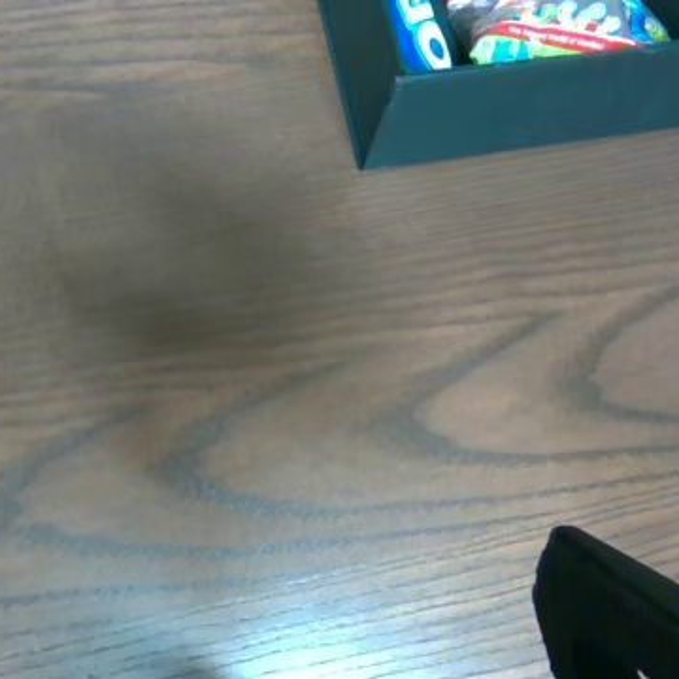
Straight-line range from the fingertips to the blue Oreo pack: 29.4cm.
